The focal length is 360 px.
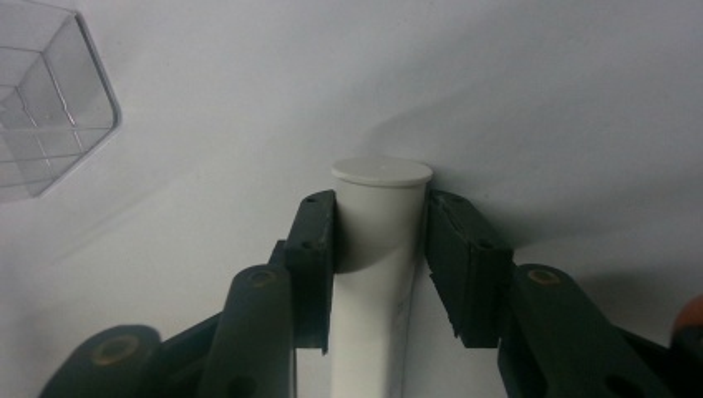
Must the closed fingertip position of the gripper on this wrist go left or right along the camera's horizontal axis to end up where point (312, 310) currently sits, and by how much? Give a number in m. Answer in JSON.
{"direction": "left", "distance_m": 0.017}

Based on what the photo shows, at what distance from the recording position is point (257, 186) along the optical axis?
144 mm

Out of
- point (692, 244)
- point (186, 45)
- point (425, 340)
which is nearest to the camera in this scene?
point (692, 244)

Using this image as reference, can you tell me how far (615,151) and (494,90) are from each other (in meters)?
0.033

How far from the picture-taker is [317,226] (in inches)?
3.18

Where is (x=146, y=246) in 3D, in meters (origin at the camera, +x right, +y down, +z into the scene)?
(-0.108, 0.025, 0.189)

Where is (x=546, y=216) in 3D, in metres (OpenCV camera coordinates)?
(0.054, 0.005, 0.098)

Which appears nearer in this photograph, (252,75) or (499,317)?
(499,317)

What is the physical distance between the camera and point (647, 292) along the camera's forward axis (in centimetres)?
9.1

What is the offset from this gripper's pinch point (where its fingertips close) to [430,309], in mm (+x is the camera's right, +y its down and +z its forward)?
(17, 27, 4)

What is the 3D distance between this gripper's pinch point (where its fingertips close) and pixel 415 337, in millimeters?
44

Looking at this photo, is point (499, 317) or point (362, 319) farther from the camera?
point (362, 319)

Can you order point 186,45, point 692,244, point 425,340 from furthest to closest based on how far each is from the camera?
point 186,45 → point 425,340 → point 692,244

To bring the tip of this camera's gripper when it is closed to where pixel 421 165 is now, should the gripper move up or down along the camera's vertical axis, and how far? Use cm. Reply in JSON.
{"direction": "up", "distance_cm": 1.9}

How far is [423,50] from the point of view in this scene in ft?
0.338

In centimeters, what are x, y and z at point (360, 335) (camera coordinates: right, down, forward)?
(0.3, 3.7, 9.8)

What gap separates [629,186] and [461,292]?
53 mm

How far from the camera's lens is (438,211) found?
0.086 m

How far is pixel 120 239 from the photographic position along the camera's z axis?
20.0 centimetres

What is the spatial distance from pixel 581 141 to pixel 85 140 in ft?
0.731

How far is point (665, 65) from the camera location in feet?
0.263

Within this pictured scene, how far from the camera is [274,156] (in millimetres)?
137

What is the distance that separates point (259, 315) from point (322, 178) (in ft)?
0.245

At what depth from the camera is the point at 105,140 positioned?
186 mm

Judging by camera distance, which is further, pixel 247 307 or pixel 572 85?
pixel 572 85

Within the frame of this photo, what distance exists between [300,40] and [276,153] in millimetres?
41

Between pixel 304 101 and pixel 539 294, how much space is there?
9.4 cm
